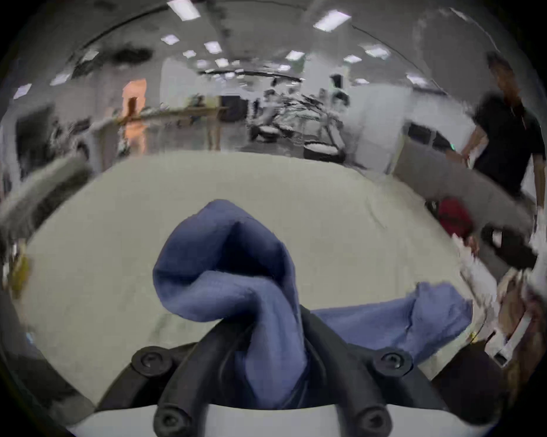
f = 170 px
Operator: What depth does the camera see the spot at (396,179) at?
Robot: I'd say 1.037 m.
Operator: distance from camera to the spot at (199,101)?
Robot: The spot at (199,101) sits about 4.735 m away.
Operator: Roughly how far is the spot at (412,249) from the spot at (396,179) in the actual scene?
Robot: That's roughly 0.923 m.
